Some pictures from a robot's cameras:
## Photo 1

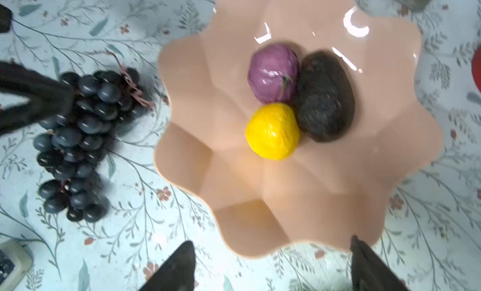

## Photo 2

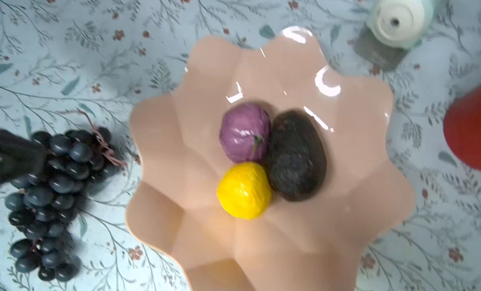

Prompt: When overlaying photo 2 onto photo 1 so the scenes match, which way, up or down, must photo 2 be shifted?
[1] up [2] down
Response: [1]

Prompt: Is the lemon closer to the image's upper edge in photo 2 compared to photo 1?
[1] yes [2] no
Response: [2]

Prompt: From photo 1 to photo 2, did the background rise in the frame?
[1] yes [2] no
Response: [2]

